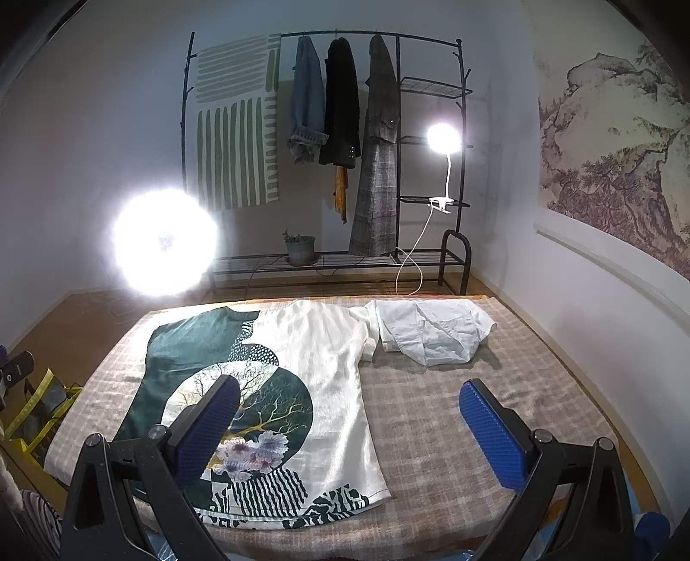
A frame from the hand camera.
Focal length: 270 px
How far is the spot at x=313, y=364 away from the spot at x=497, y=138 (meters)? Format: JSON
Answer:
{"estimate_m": 1.652}
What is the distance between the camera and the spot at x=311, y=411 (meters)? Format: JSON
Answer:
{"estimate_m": 0.403}
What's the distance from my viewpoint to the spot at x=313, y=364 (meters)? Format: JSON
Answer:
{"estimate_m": 0.510}
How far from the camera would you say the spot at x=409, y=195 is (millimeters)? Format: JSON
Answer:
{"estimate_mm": 1549}
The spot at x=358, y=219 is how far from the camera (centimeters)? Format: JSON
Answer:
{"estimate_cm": 103.3}
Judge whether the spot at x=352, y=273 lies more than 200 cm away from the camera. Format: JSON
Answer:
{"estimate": false}
